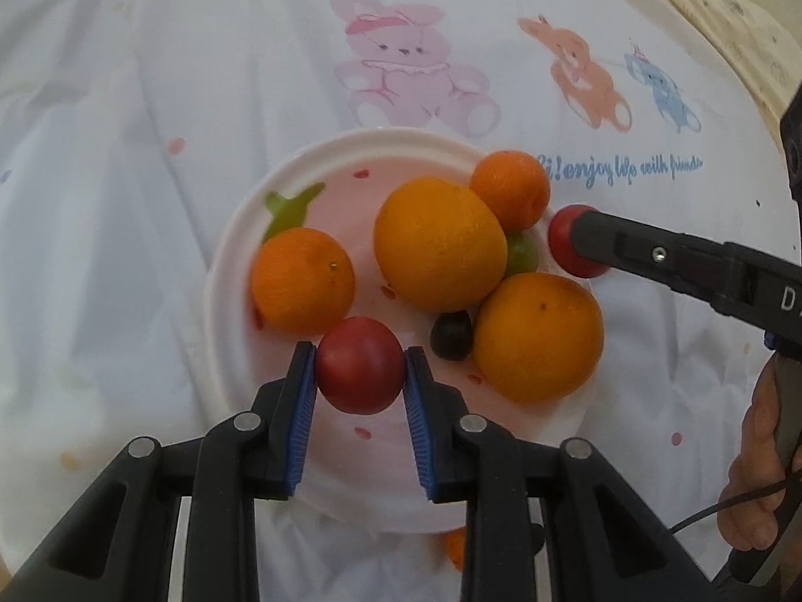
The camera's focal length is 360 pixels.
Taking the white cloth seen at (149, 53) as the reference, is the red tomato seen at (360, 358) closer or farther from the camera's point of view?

Closer.

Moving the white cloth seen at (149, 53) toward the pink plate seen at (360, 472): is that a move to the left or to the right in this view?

Right.

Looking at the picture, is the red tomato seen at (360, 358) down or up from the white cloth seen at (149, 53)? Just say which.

Down.

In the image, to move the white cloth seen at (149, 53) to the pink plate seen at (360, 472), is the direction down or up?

Down.

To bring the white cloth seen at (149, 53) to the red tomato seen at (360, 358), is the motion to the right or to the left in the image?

Right.

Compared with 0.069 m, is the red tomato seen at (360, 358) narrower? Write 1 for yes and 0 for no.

1

